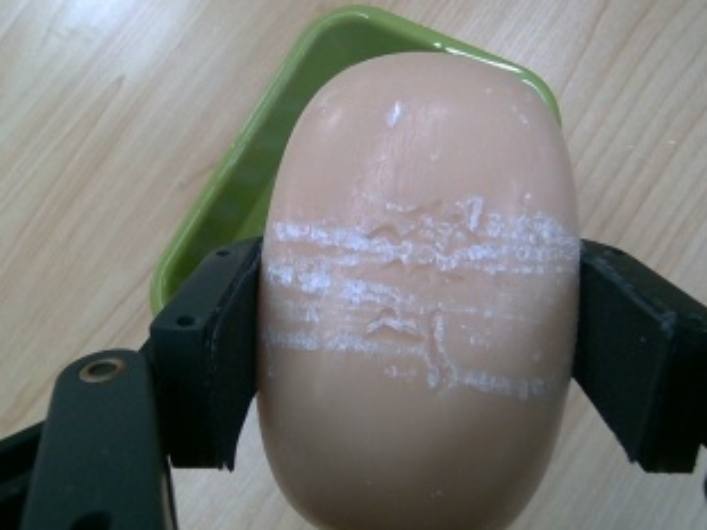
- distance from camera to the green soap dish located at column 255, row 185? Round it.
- Approx. 7 inches.
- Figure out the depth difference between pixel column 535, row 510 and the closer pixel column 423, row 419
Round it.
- Approx. 3 inches.
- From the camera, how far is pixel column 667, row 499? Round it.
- Approx. 6 inches.
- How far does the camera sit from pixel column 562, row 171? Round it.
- Approx. 3 inches.
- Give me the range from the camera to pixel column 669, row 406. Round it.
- Approx. 3 inches.
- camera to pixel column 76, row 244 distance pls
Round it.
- Approx. 8 inches.
